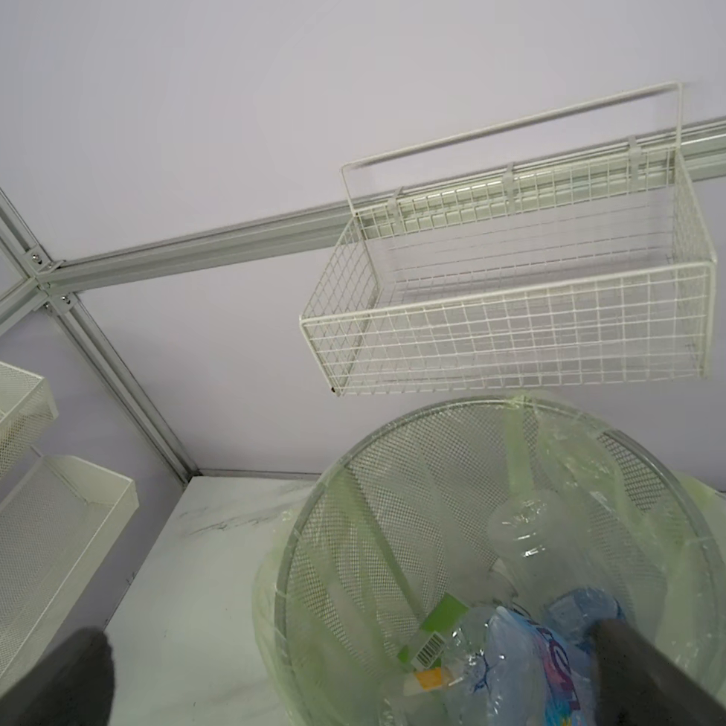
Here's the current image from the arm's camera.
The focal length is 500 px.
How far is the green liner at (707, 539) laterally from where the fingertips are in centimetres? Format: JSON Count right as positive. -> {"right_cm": 19.9}
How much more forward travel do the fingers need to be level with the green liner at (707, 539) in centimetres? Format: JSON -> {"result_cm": 13.8}
